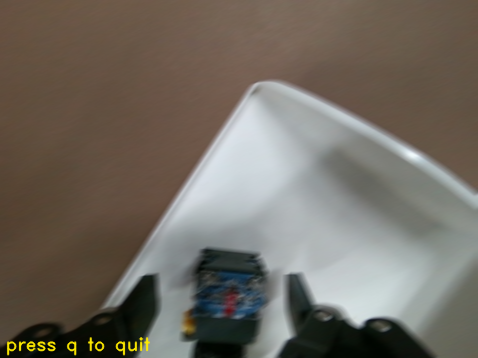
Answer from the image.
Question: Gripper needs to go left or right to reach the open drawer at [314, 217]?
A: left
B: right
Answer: B

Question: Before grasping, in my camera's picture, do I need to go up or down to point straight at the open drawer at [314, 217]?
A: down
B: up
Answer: B

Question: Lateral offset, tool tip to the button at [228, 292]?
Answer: right: 0.4 centimetres

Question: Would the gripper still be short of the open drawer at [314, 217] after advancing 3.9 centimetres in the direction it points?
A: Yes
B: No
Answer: B

